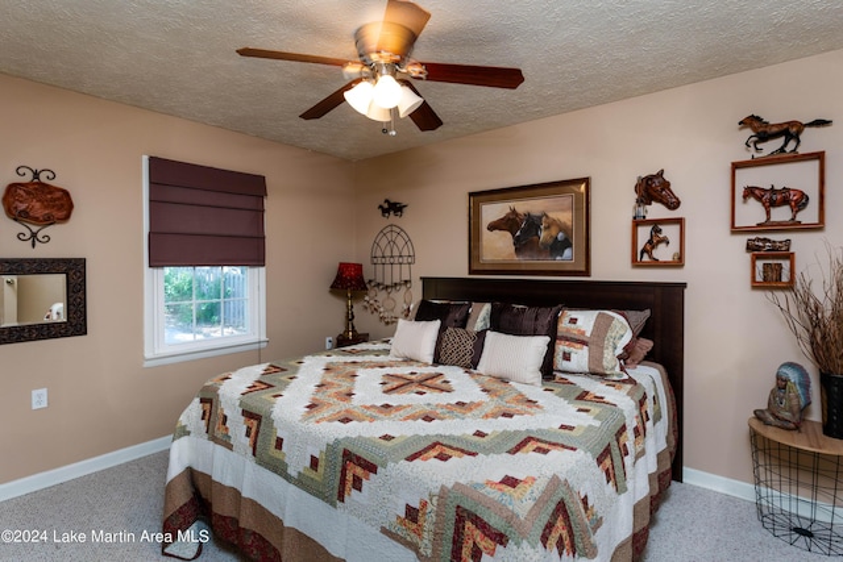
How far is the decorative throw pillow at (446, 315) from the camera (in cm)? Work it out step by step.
Edges: (415, 312), (469, 315)
Real size ≈ 38.1 cm
Size in the image = √((469 − 415)² + (315 − 312)²) = 54 px
Focal length ≈ 430 px
Depth = focal length × real size ÷ size in the image = 430 × 38.1 ÷ 54 = 303.4 cm
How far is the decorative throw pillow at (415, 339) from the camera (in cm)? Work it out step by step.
Edges: (393, 335), (436, 343)
Real size ≈ 28.9 cm
Size in the image = √((436 − 393)² + (343 − 335)²) = 44 px
Depth = focal length × real size ÷ size in the image = 430 × 28.9 ÷ 44 = 282.4 cm
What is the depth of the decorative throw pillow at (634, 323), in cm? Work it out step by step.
Edges: (616, 312), (650, 312)
Real size ≈ 20.9 cm
Size in the image = 650 − 616 = 34 px
Depth = focal length × real size ÷ size in the image = 430 × 20.9 ÷ 34 = 264.3 cm
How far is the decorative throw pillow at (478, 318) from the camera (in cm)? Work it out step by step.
Edges: (477, 302), (477, 331)
Real size ≈ 19.8 cm
Size in the image = 331 − 302 = 29 px
Depth = focal length × real size ÷ size in the image = 430 × 19.8 ÷ 29 = 293.6 cm
